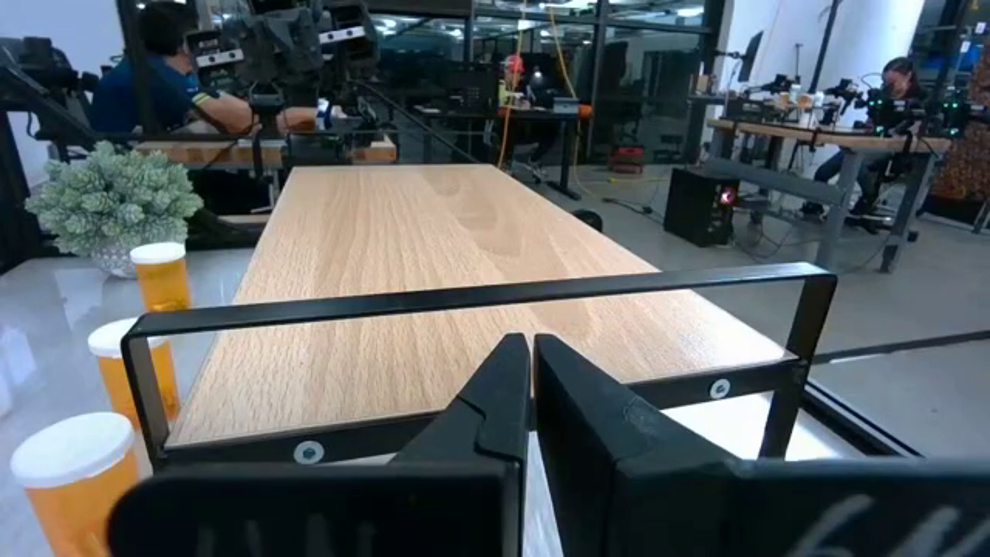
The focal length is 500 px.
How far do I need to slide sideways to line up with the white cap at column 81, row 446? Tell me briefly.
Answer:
20.4 centimeters to the left, more or less.
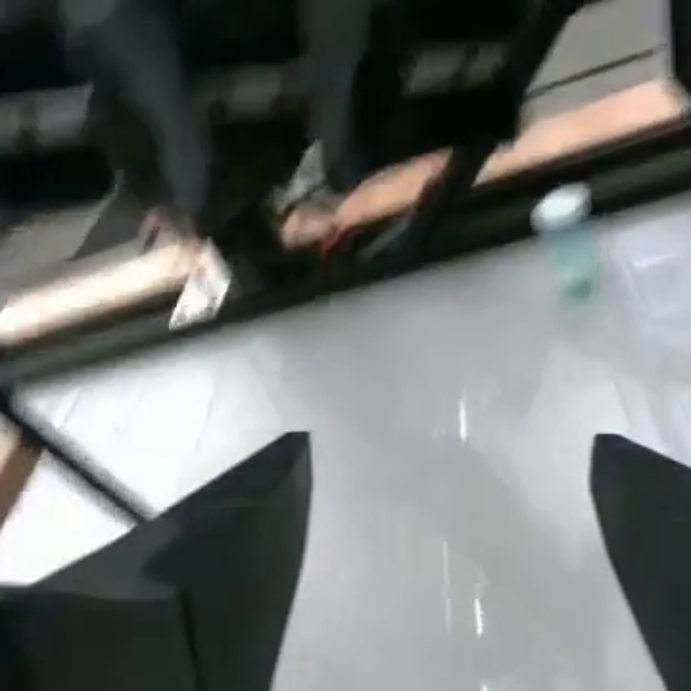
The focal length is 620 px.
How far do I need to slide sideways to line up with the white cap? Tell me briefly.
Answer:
8.6 centimeters to the right, more or less.
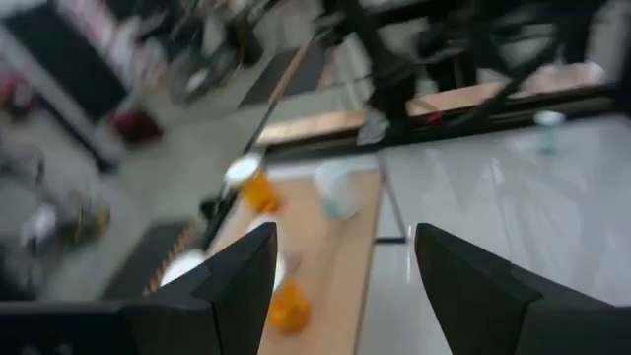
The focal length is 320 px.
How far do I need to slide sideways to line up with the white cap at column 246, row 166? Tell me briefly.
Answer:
9.6 centimeters to the left, more or less.
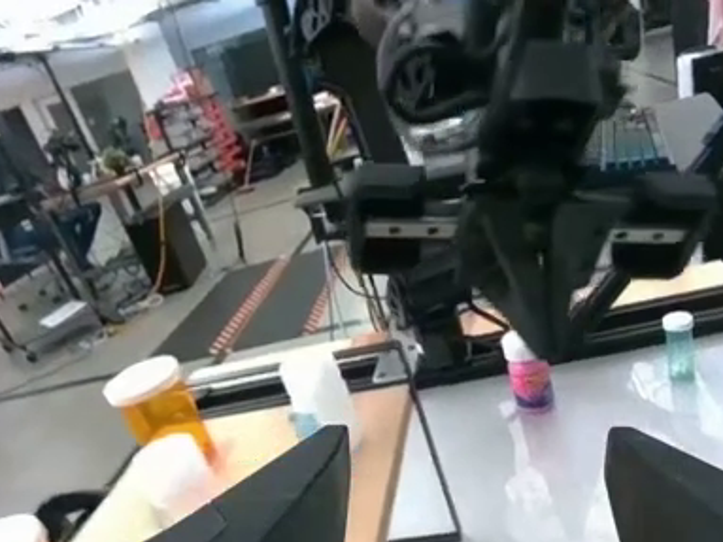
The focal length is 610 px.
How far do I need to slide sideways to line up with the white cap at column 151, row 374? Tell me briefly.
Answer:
17.8 centimeters to the left, more or less.
